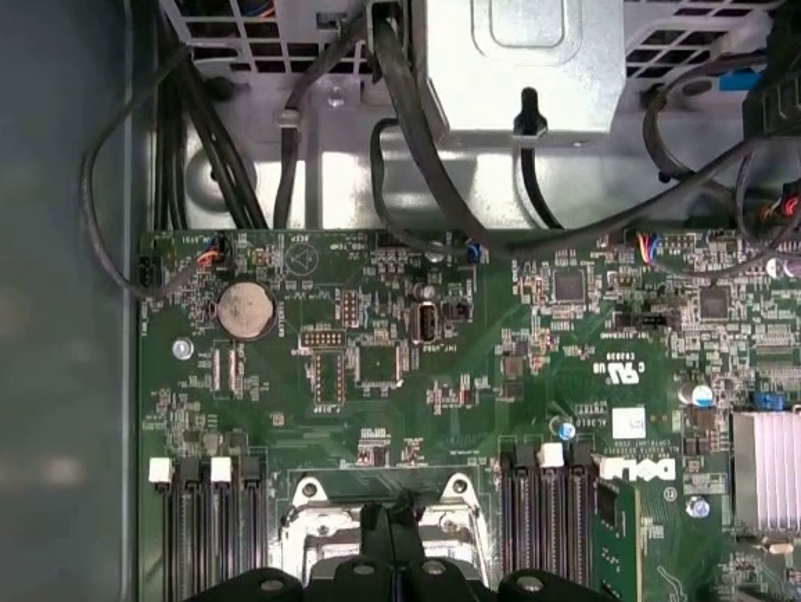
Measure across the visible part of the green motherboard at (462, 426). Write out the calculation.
True span: about 22.8 cm
Edge pixels: (138, 420), (731, 431)
Span in pixels = sqrt((731 - 138)^2 + (431 - 420)^2) = 593 px
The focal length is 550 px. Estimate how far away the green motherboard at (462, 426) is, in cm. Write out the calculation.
Depth = focal length * true span / span in pixels = 550 * 22.8 / 593 = 21.1 cm
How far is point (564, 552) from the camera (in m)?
0.20
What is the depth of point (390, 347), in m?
0.21
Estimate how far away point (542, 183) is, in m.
0.23
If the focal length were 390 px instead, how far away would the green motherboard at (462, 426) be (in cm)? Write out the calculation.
Depth = focal length * true span / span in pixels = 390 * 22.8 / 593 = 15.0 cm
